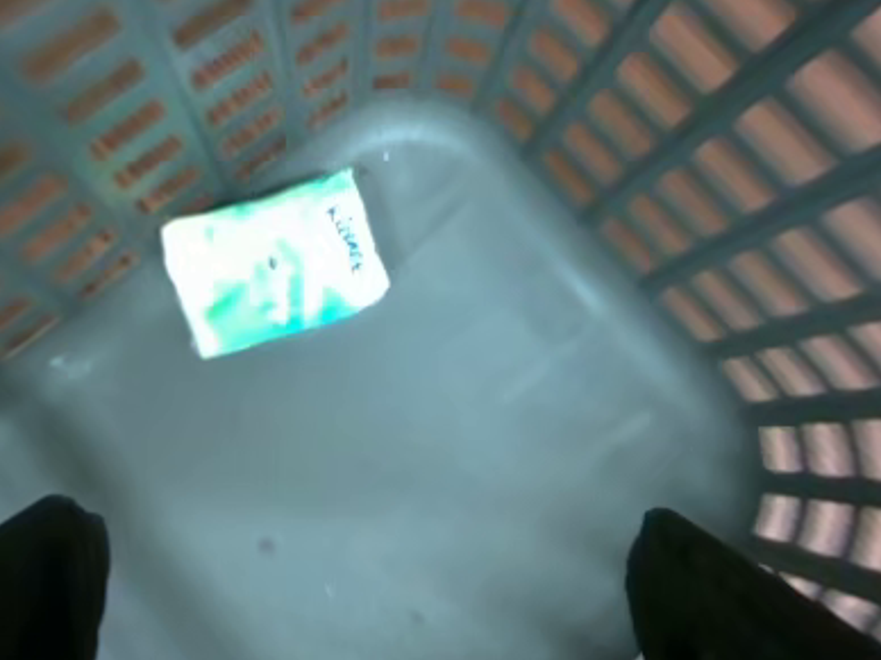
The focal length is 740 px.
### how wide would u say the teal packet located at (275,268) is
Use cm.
roughly 5.1 cm

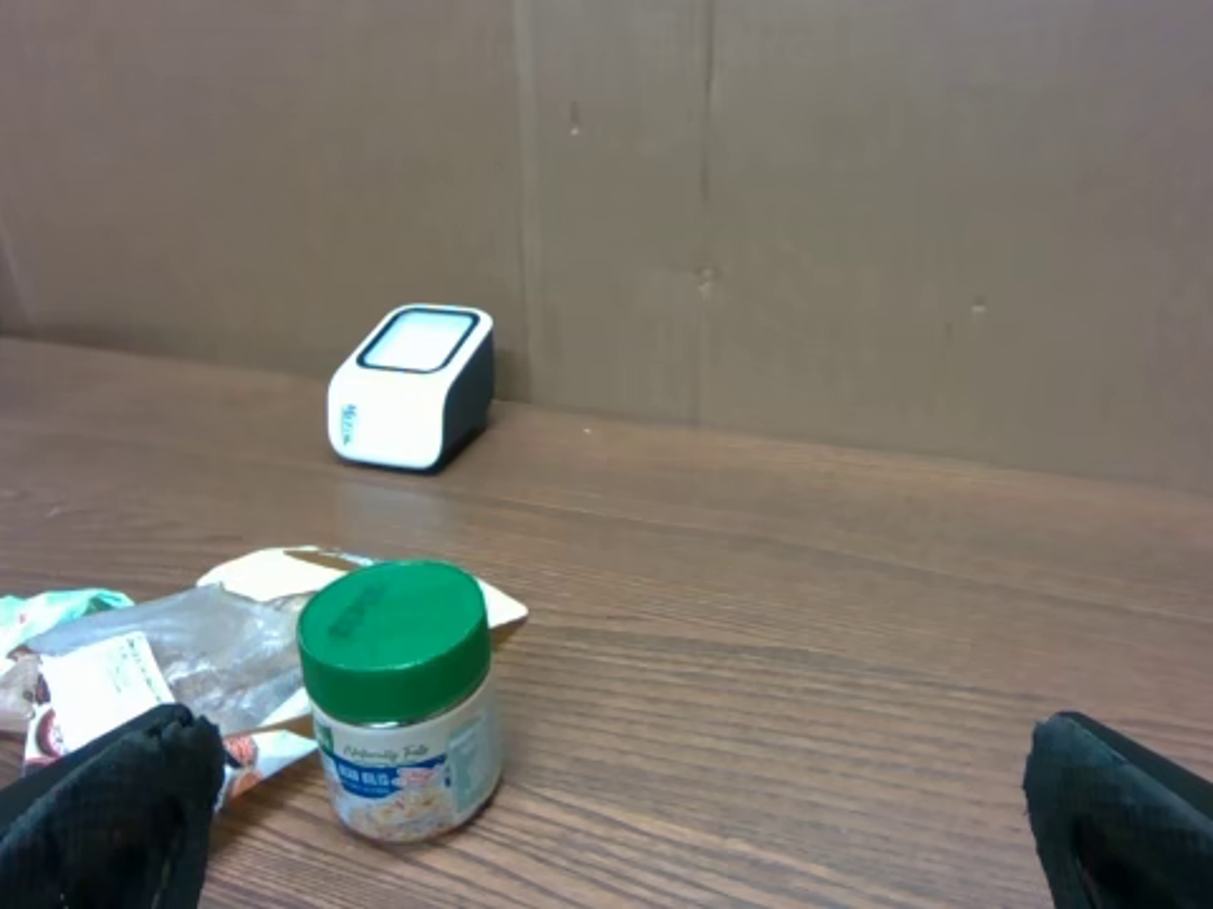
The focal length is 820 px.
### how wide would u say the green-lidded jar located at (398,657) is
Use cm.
roughly 6.0 cm

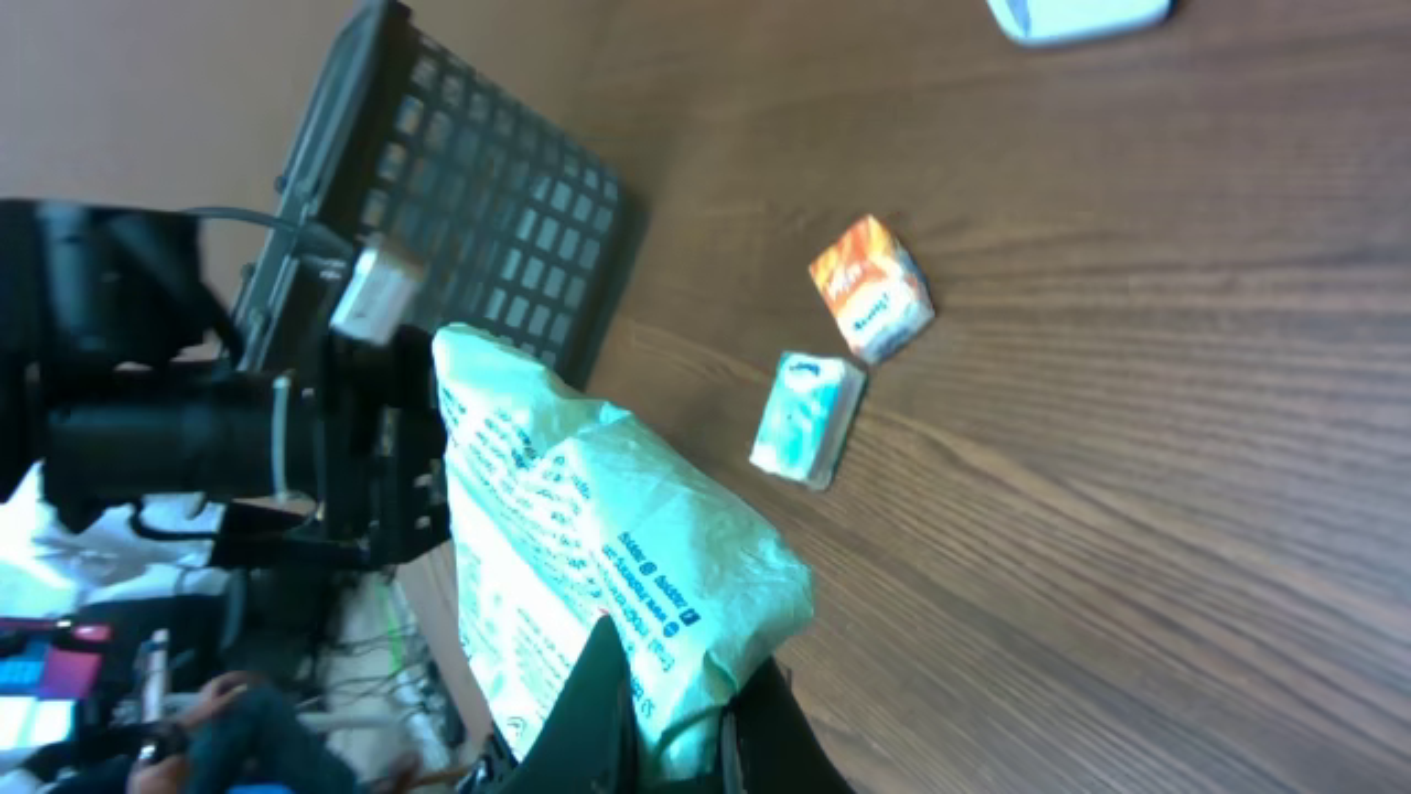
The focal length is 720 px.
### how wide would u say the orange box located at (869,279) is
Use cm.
roughly 5.4 cm

